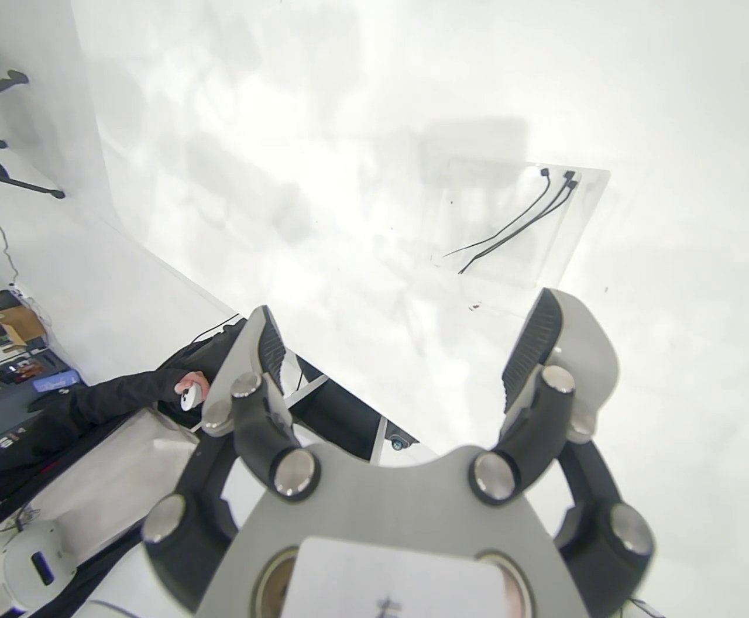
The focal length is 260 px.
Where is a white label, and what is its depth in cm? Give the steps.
Location: (339, 578)
Edge pixels: (292, 577), (502, 577)
Apparent span = 502 - 292 = 210 px
Real span ≈ 3.8 cm
Distance from the camera = focal length * real span / apparent span = 260 * 3.8 / 210 = 4.7 cm
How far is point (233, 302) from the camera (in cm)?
34.7
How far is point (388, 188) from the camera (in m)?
0.21
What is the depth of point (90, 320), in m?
2.36
